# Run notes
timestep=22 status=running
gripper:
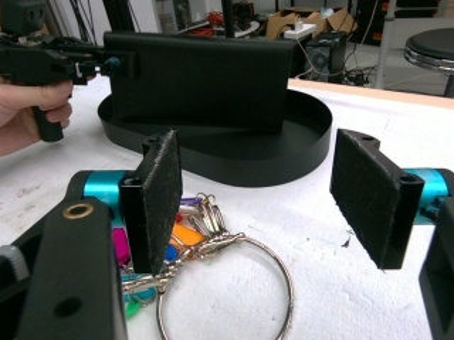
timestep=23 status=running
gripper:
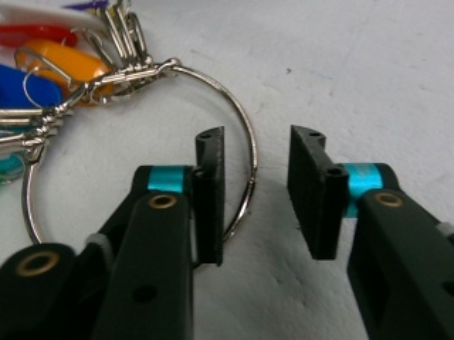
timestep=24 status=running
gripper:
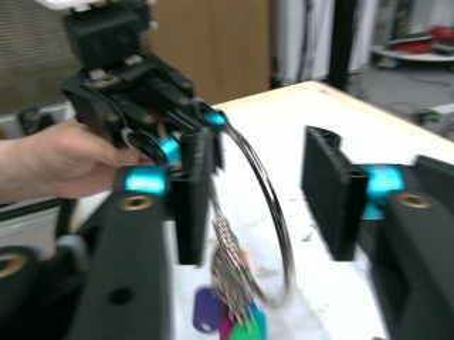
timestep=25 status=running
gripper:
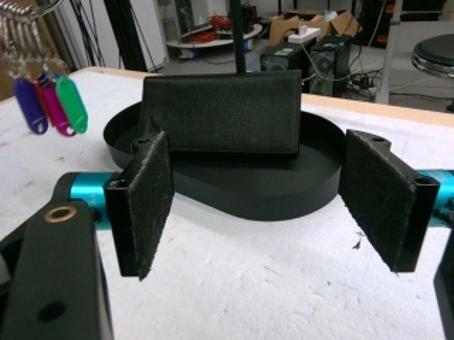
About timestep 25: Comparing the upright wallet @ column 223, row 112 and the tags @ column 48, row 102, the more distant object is the upright wallet.
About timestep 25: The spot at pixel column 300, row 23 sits 2164 mm from the camera.
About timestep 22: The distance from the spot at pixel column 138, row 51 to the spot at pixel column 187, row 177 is 137 mm.
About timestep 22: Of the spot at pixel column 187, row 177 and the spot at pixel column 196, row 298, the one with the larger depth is the spot at pixel column 187, row 177.
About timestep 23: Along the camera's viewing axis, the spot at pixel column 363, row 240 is 65 mm out.
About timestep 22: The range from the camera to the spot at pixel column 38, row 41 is 300 mm.
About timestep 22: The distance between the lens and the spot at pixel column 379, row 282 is 191 mm.
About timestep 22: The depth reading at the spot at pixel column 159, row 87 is 330 mm.
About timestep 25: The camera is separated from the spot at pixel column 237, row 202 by 260 mm.
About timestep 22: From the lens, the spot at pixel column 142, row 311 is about 194 mm away.
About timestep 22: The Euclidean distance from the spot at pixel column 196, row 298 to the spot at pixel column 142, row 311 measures 34 mm.
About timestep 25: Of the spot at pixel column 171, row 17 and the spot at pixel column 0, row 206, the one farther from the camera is the spot at pixel column 171, row 17.
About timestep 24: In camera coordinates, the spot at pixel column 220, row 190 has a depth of 427 mm.
